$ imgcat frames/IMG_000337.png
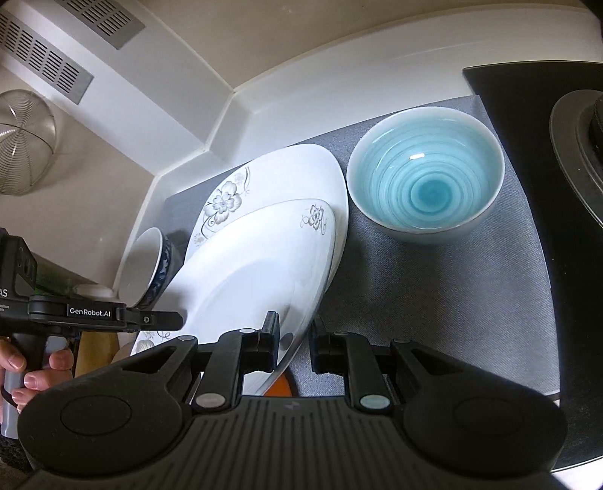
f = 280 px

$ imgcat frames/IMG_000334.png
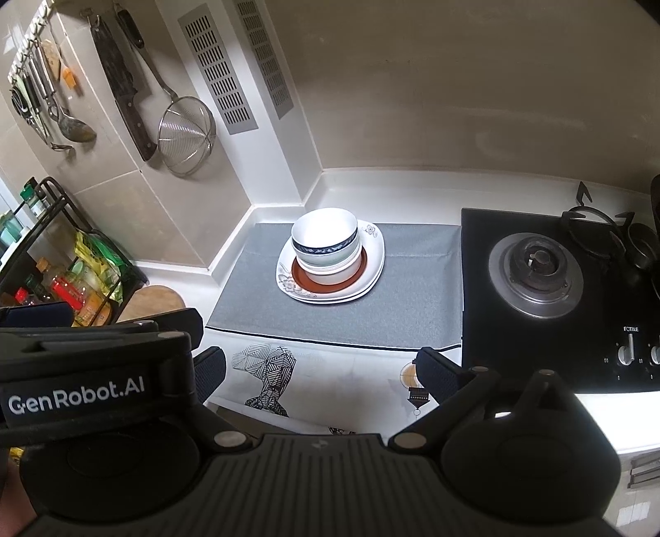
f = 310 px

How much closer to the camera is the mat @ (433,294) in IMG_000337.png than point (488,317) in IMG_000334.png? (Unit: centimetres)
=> 27
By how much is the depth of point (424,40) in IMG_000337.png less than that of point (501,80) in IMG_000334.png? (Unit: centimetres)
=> 16
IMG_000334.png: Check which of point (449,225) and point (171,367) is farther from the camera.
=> point (449,225)
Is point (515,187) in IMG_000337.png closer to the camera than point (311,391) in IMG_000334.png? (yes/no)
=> yes
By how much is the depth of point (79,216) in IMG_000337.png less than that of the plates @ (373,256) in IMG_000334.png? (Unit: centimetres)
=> 25
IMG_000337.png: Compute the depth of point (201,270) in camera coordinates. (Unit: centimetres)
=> 24
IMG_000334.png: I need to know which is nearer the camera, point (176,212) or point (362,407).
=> point (362,407)
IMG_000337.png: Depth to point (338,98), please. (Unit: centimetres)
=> 35
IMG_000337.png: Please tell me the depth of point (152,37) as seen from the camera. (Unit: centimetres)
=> 28
